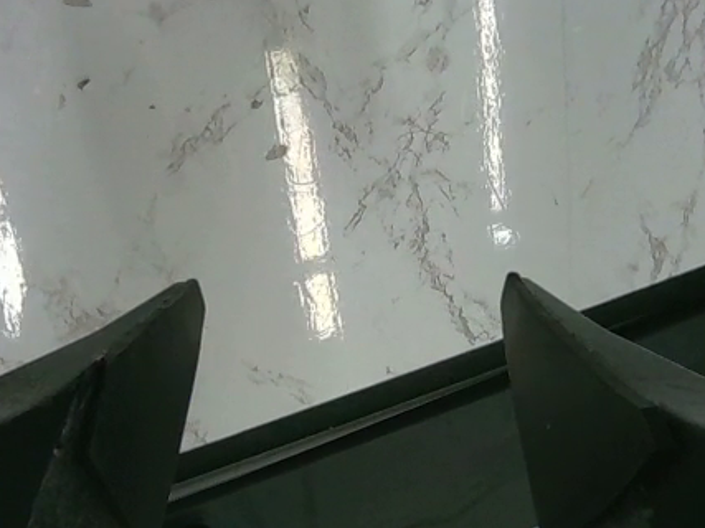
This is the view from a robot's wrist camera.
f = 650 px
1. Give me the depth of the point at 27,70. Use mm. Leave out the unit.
248
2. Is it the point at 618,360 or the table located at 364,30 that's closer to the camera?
point at 618,360
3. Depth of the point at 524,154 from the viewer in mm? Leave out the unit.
353
